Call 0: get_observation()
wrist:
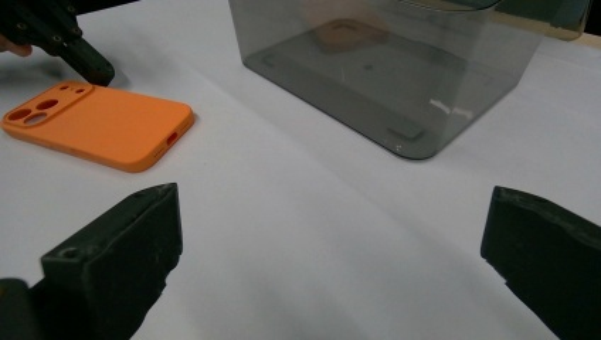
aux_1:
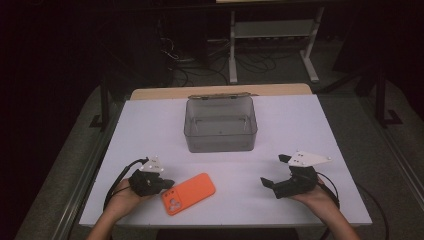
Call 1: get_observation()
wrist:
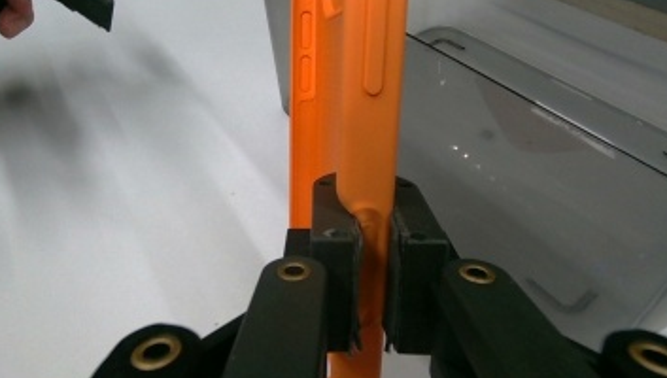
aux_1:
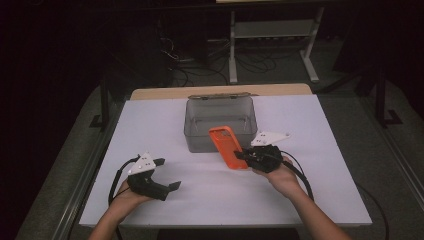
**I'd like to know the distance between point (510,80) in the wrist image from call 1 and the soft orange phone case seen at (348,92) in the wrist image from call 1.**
24.7 cm.

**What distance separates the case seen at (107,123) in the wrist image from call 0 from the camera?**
24.6 cm.

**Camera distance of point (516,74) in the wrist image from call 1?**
28.7 cm.

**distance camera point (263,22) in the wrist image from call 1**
35.4 cm.

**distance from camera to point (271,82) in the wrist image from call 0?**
29.6 cm.

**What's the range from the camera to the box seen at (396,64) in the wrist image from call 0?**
18.0 cm.

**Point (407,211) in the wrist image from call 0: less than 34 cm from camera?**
Yes.

